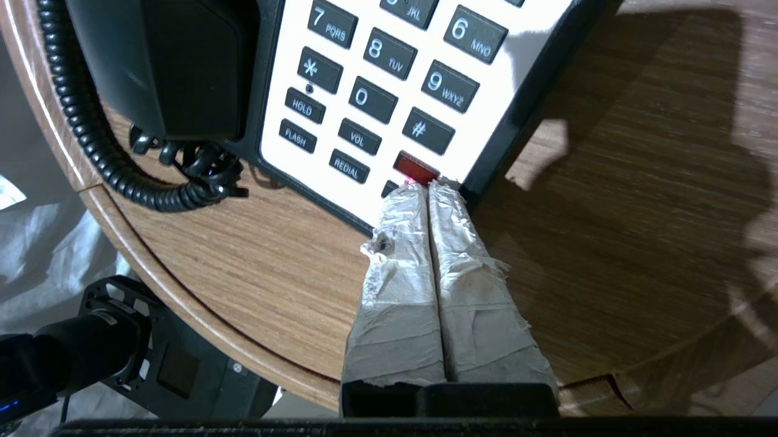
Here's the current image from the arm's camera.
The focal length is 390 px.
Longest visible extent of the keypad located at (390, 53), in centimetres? 1.4 cm
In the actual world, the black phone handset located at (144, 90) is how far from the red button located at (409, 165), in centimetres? 8.5 cm
